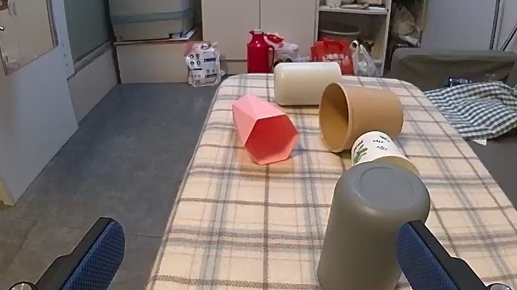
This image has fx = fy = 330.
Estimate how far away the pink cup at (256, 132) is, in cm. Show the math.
Physical size ≈ 6.2 cm
Edges: (240, 143), (285, 113)
Size in the image = √((285 − 240)² + (143 − 113)²) = 54 px
Distance from the camera = focal length × physical size / size in the image = 330 × 6.2 / 54 = 37.9 cm
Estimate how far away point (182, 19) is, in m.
1.904
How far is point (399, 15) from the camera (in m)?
2.143
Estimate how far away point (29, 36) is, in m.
1.092
